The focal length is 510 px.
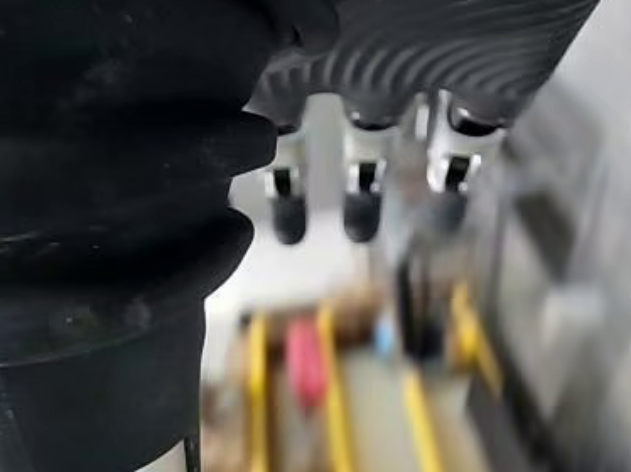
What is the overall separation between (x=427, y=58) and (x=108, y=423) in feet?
0.292

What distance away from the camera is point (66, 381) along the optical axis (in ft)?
0.210

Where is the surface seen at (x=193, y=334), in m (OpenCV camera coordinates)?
(-0.018, 0.015, 0.075)

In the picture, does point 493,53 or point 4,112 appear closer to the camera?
point 4,112

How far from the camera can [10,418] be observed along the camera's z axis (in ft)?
0.208

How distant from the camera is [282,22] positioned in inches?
2.86

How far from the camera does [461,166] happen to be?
6.15 inches

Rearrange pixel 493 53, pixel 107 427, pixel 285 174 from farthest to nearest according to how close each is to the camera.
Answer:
1. pixel 285 174
2. pixel 493 53
3. pixel 107 427

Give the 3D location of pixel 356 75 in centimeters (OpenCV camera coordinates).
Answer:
(0.9, -3.3, 11.1)

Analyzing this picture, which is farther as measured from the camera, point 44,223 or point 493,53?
point 493,53

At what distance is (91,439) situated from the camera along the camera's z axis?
0.069 m

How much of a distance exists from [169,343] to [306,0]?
0.051 m

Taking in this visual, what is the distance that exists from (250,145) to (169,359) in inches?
1.29

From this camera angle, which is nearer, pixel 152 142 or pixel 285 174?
pixel 152 142

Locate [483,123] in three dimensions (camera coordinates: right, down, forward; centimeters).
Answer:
(4.2, -2.8, 13.5)

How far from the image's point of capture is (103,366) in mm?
66

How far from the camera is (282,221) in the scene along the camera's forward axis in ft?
0.573

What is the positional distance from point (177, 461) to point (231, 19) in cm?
6.8

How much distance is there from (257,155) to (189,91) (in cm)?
1.5

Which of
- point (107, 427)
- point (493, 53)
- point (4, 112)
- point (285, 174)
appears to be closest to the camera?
point (4, 112)

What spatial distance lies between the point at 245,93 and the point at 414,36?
45mm

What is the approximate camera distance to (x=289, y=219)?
0.571 feet

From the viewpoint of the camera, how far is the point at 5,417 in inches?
2.49
